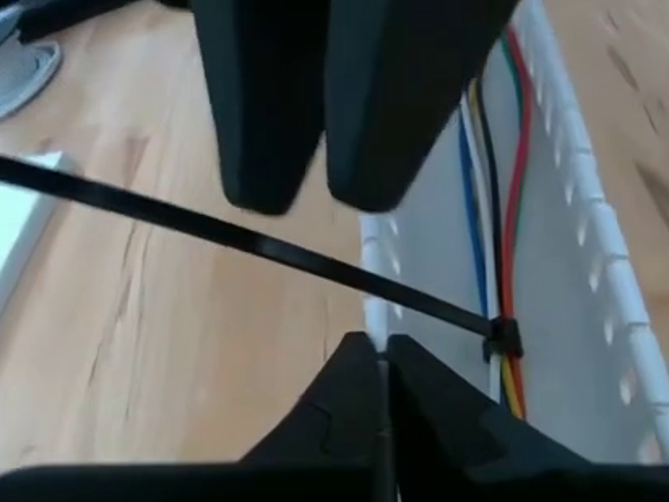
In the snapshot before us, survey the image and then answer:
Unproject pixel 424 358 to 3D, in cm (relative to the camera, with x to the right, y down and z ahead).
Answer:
(1.6, 1.9, 9.2)

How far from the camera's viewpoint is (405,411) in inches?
3.28

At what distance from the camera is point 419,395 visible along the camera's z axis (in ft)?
0.25

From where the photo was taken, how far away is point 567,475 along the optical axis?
0.128 ft

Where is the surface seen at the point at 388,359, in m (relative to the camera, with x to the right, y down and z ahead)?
(0.010, 0.019, 0.093)

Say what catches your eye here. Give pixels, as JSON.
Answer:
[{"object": "black ziptie", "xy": [137, 202]}, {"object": "white slotted duct", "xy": [591, 299]}, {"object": "cables", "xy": [507, 218]}]

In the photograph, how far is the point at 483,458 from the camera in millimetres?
59

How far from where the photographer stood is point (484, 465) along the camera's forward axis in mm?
57

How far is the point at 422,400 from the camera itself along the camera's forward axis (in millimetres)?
75

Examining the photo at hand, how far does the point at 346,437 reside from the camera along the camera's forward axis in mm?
63

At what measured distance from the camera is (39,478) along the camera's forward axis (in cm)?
3.4
